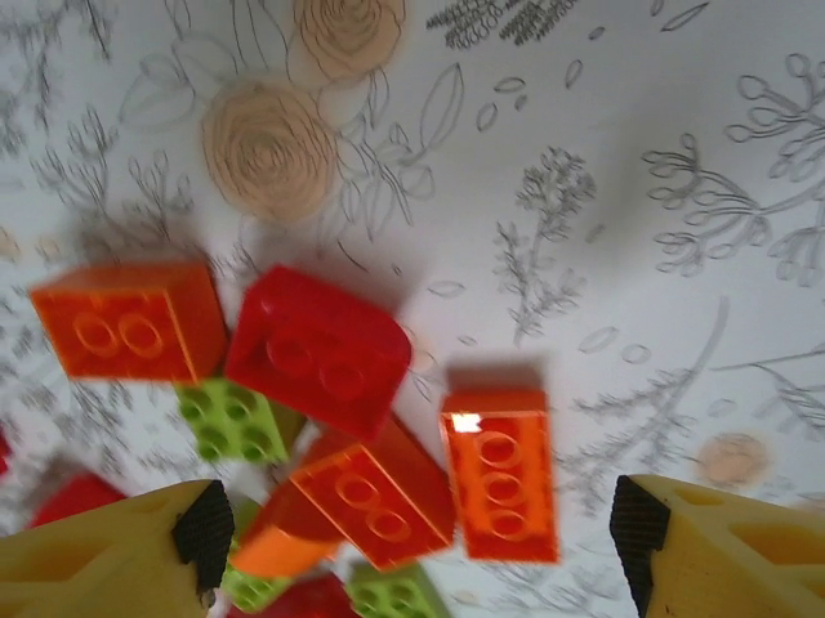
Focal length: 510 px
Counting everything to the gripper's left as seen by the camera, is the small green brick at (236, 424) one of the things counted? -> Yes.
To push the small green brick at (236, 424) away from the gripper, which side of it should your hand go on, left or right, as seen from the camera? -> Right.
